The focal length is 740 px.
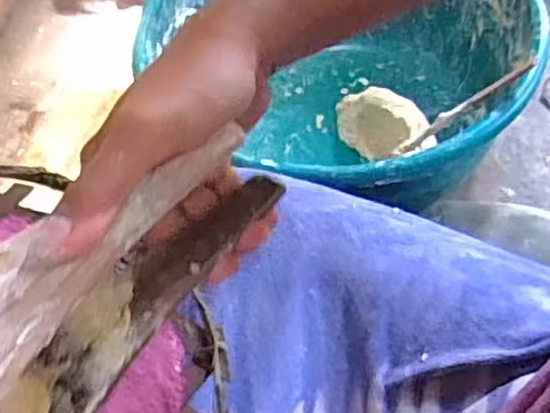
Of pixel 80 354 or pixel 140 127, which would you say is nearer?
pixel 140 127

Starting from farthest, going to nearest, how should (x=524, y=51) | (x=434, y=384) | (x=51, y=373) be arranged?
1. (x=524, y=51)
2. (x=434, y=384)
3. (x=51, y=373)

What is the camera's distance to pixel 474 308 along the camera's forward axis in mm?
527

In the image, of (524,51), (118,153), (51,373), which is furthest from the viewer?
(524,51)

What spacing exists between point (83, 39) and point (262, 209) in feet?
2.609

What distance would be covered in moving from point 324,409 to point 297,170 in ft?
0.714

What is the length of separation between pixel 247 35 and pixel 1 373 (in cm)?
16.2

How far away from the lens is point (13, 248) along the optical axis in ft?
0.927

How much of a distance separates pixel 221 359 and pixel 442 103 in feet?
1.916

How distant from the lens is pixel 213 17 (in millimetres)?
317

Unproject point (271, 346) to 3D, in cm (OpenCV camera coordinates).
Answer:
(-0.2, 10.3, 54.4)

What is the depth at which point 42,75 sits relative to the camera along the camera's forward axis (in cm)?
104.1

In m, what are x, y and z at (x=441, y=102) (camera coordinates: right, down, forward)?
(0.211, -0.133, 0.930)

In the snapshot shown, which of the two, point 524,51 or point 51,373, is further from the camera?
point 524,51

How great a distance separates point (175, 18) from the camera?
2.862 feet

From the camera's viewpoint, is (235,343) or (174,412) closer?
(174,412)

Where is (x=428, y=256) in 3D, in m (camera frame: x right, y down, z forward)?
(0.118, 0.038, 0.560)

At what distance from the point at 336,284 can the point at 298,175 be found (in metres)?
0.130

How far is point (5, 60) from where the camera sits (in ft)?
3.522

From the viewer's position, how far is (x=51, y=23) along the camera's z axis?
42.84 inches

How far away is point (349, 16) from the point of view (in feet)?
1.173

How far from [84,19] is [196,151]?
34.18 inches

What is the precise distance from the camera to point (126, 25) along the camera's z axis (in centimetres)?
108.2
